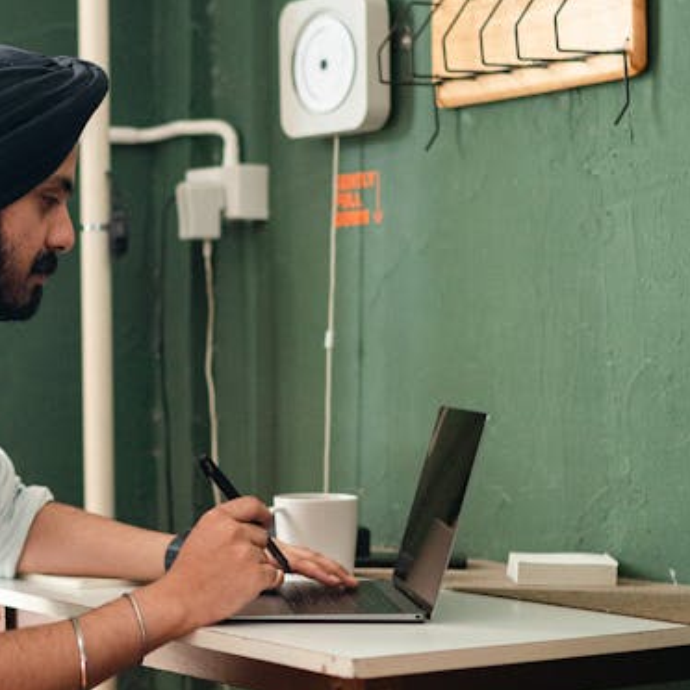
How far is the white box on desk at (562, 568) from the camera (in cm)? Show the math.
Endpoints: (506, 570), (619, 571)
Physical span ≈ 12.2 cm
Span in pixels = √((619 - 506)² + (571 - 570)²) = 113 px
Focal length ≈ 1990 px
Distance = focal length · physical span / span in pixels = 1990 · 12.2 / 113 = 214.8 cm
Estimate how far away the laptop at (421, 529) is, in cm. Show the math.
Endpoints: (480, 410), (273, 624)
Physical span ≈ 29.8 cm
Span in pixels = √((480 - 273)² + (624 - 410)²) = 298 px
Distance = focal length · physical span / span in pixels = 1990 · 29.8 / 298 = 199.0 cm
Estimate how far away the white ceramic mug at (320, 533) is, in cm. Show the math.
Endpoints: (274, 530), (358, 530)
Physical span ≈ 9.0 cm
Span in pixels = 358 - 274 = 84 px
Distance = focal length · physical span / span in pixels = 1990 · 9.0 / 84 = 213.2 cm
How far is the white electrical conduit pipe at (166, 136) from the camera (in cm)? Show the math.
Endpoints: (110, 126), (240, 150)
Physical span ≈ 19.6 cm
Span in pixels = √((240 - 110)² + (150 - 126)²) = 132 px
Distance = focal length · physical span / span in pixels = 1990 · 19.6 / 132 = 295.5 cm
